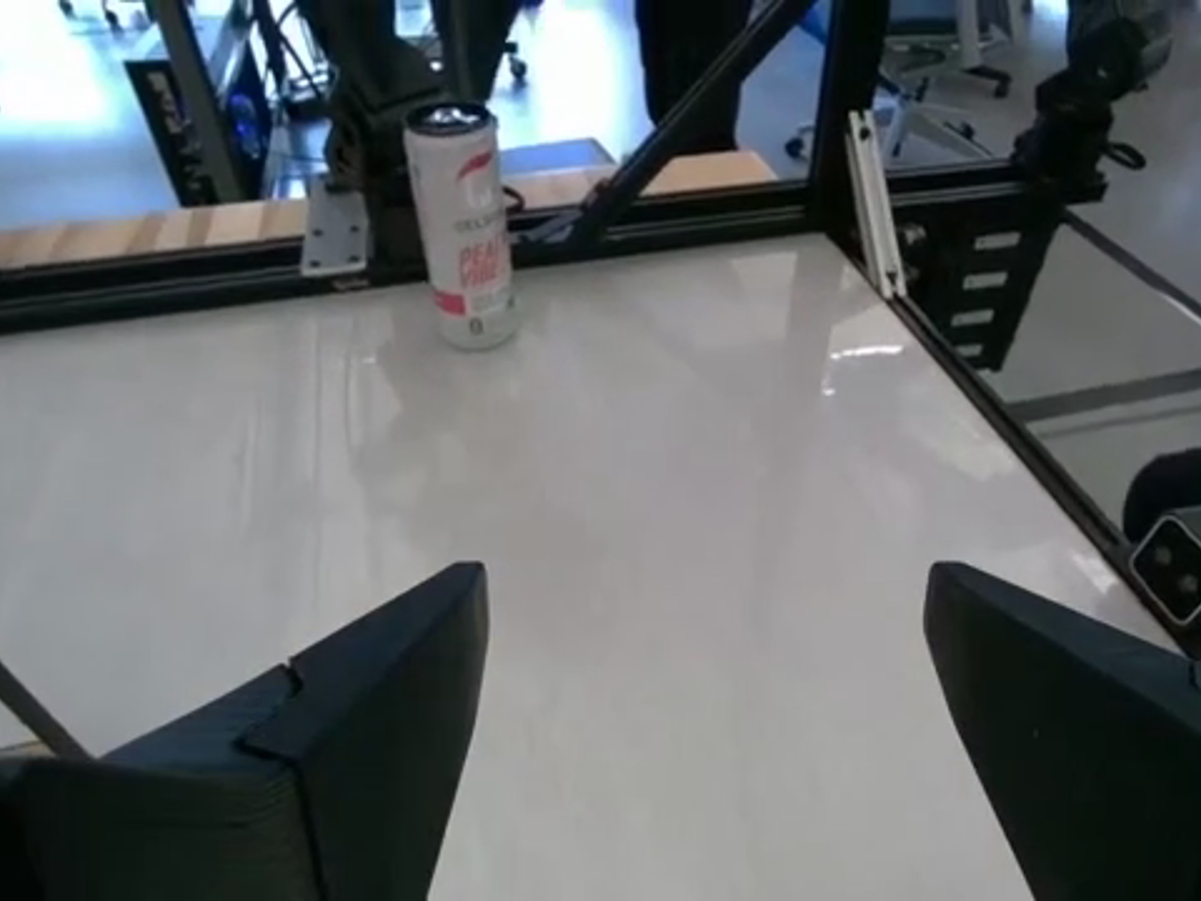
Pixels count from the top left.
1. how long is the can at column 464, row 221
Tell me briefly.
About 16.6 cm, I think.
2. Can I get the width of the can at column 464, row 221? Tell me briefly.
Probably around 5.7 cm.
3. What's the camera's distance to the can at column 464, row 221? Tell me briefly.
Roughly 53.7 cm from the viewpoint.
